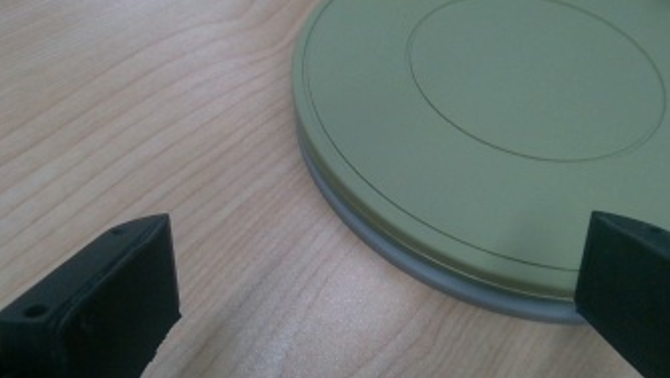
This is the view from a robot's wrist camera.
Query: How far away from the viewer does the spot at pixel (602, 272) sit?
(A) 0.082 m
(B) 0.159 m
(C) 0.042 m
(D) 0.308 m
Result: A
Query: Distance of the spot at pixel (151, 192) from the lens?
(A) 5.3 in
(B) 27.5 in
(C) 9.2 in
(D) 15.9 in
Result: A
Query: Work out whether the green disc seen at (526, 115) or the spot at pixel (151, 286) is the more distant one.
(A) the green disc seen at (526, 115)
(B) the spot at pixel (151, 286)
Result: A
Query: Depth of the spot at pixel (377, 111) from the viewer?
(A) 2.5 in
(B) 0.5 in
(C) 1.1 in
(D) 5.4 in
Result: D
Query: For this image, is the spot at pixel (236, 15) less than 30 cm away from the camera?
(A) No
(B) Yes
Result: B
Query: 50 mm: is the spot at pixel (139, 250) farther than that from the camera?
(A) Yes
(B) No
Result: A
